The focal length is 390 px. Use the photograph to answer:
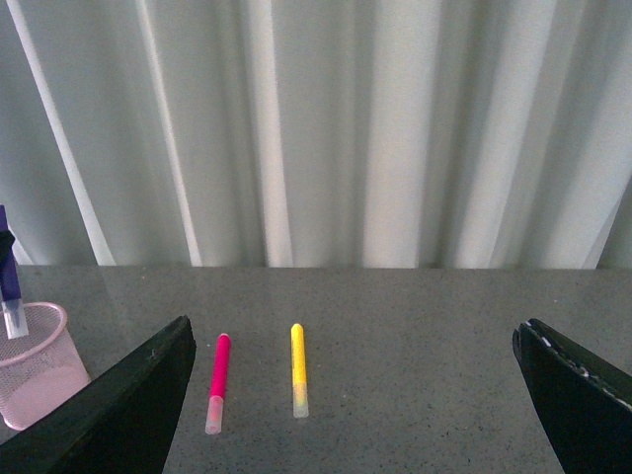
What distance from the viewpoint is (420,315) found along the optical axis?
0.54 meters

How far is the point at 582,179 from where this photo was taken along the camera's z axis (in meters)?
0.57

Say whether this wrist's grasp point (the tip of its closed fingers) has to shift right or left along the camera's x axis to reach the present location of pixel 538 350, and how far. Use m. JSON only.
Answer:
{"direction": "right", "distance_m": 0.043}

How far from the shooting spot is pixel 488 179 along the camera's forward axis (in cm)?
56.0

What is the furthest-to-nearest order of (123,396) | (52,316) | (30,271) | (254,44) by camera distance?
1. (30,271)
2. (254,44)
3. (52,316)
4. (123,396)

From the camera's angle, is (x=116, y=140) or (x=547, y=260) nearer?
(x=116, y=140)

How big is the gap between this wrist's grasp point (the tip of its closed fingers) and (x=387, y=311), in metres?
0.47

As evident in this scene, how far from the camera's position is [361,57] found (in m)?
0.51

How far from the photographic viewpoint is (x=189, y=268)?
65.7 centimetres

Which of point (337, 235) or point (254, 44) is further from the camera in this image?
point (337, 235)

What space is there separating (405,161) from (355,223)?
14.0 cm

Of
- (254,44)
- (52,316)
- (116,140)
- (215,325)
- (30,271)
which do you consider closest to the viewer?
(52,316)

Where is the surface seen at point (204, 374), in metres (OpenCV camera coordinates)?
(-0.129, 0.154, 0.454)

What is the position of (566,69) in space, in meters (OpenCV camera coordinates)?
(0.331, -0.228, 0.516)

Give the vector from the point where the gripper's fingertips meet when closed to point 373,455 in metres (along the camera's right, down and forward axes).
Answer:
(0.046, 0.178, 0.266)

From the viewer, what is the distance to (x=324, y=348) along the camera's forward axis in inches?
19.25

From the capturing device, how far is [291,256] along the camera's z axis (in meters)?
0.64

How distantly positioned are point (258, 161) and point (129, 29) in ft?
0.77

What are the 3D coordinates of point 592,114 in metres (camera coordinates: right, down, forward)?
(0.377, -0.174, 0.531)

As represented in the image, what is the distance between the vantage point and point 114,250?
2.142ft

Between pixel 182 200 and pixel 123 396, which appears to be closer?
pixel 123 396

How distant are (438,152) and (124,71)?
1.501 feet

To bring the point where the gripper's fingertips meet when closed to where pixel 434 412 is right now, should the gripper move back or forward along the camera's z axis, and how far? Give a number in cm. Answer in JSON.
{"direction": "forward", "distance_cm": 30.5}

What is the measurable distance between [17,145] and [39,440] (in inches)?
26.98

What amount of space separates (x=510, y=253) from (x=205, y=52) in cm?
56.1

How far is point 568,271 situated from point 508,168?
0.23 meters

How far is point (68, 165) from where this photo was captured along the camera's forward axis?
55.6 centimetres
